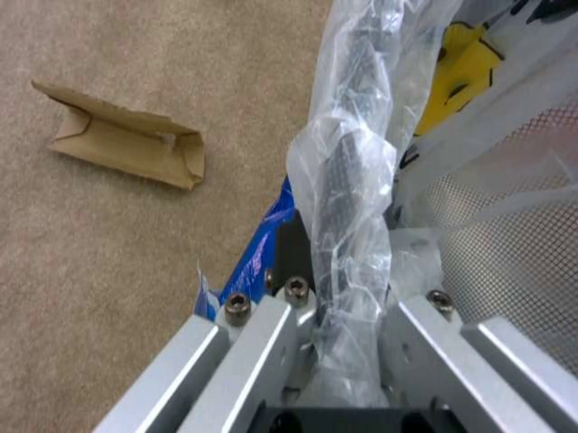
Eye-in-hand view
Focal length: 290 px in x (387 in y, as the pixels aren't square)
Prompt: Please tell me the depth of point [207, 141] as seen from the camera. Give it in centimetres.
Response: Approx. 45 cm.

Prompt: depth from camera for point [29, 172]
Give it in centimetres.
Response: Approx. 39 cm.

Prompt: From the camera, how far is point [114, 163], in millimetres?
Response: Approx. 402 mm.

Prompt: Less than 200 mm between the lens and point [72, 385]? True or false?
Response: False.

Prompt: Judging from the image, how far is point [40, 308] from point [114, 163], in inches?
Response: Approx. 6 in.

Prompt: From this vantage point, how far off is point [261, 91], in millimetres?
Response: Approx. 491 mm.

